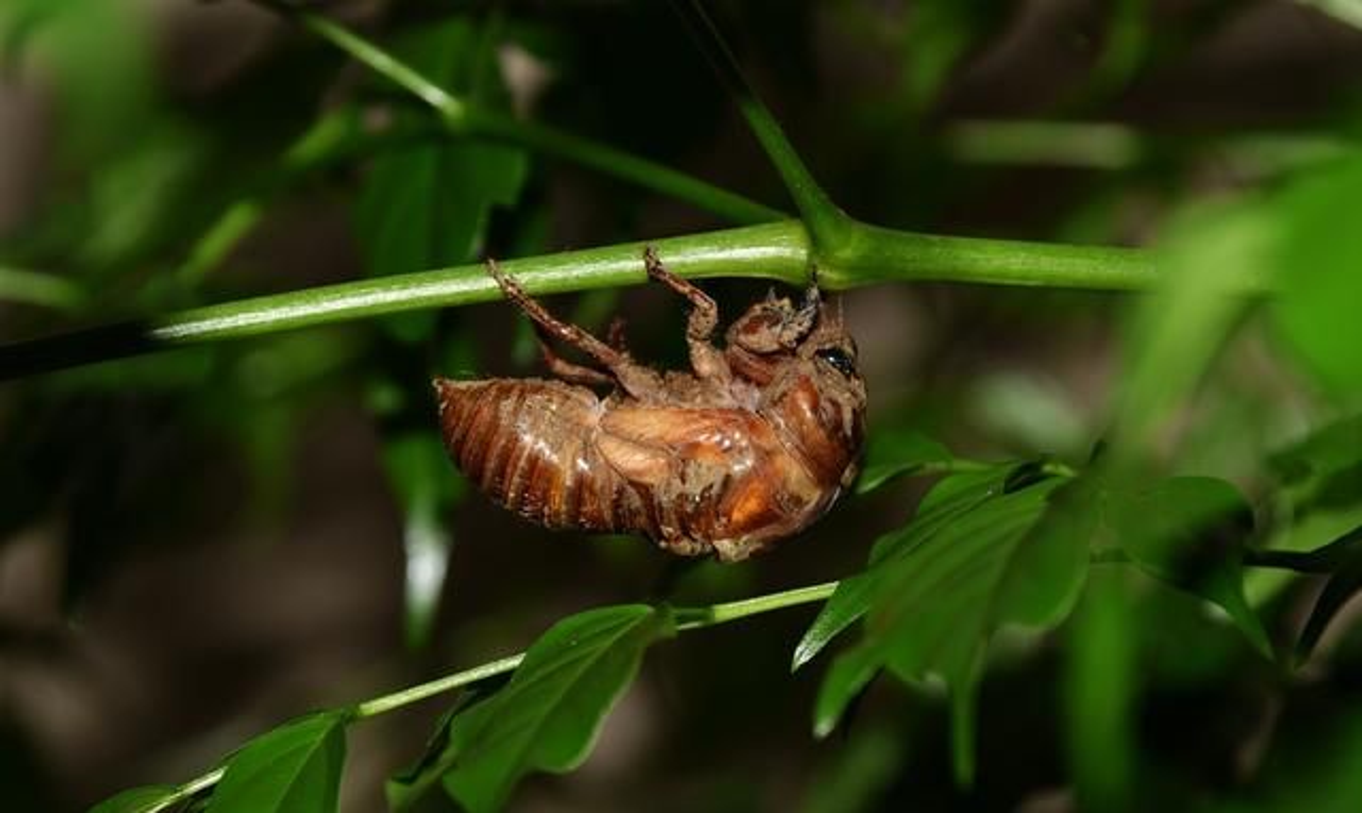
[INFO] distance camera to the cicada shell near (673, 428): 178 mm.
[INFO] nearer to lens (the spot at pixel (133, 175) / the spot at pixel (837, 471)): The spot at pixel (837, 471).
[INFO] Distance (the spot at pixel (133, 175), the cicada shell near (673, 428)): 50 mm.
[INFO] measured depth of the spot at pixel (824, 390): 174 mm.
